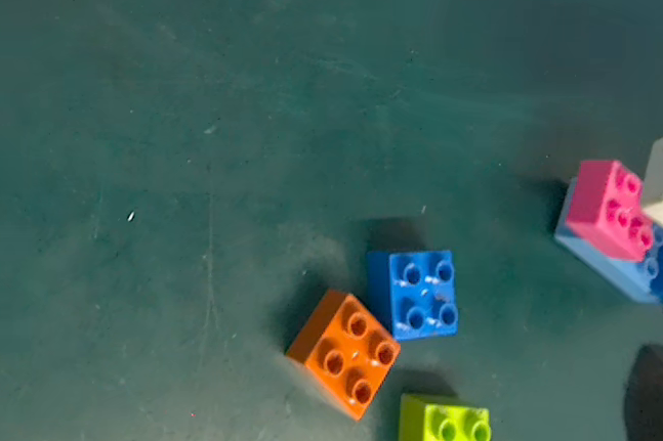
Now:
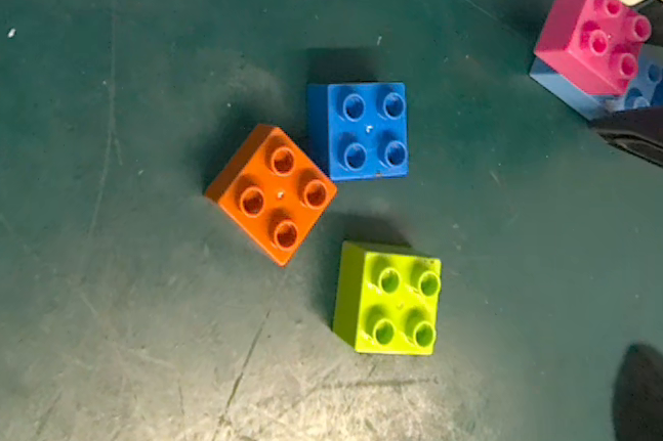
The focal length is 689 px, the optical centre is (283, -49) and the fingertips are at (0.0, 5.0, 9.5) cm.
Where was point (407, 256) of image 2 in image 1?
[459, 408]
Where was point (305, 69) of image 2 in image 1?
[365, 237]
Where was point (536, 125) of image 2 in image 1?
[557, 280]
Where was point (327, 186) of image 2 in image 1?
[393, 346]
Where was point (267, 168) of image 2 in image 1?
[345, 331]
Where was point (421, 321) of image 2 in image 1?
out of view
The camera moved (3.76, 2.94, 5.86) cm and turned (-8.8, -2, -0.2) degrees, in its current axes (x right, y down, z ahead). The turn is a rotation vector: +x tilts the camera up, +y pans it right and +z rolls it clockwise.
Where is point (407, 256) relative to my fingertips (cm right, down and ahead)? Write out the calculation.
Same point in image 1: (459, 408)
Lens distortion: small
With the camera's turn undone = (459, 408) rotated by (8.8, 2, 0.2) degrees = (468, 273)
Shift in x = 468 - 407 = 61 px
Pixels from centre = 468 - 283 = 185 px
Depth = (focal length * move right - pixels from centre * move ahead) / shift = (689 * 3.76 - 185 * 5.86) / 61 = (2590.64 - 1084.1) / 61 = 1506.54 / 61 = 24.7 cm
Right of the camera ~ 4.5 cm
Down from the camera ~ 10.3 cm
From the fingertips = (right, down, depth) - fingertips = (4.5, 10.3, 24.7) - (0.0, 5.0, 9.5) = (4.5, 5.3, 15.2) cm
If I closed now, would that point be between the fingertips? no
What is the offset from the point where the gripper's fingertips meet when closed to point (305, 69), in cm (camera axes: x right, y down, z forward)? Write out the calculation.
Same point in image 1: (365, 237)
Lens distortion: small
With the camera's turn undone = (365, 237) rotated by (8.8, 2, 0.2) degrees = (384, 121)
Shift in x = 384 - 305 = 79 px
Pixels from centre = 384 - 283 = 101 px
Depth = (focal length * move right - pixels from centre * move ahead) / shift = (689 * 3.76 - 101 * 5.86) / 79 = (2590.64 - 591.86) / 79 = 1998.78 / 79 = 25.3 cm
Right of the camera ~ 0.8 cm
Down from the camera ~ 4.0 cm
From the fingertips = (right, down, depth) - fingertips = (0.8, 4.0, 25.3) - (0.0, 5.0, 9.5) = (0.8, -1.0, 15.8) cm
If I closed now, would that point be between the fingertips? no
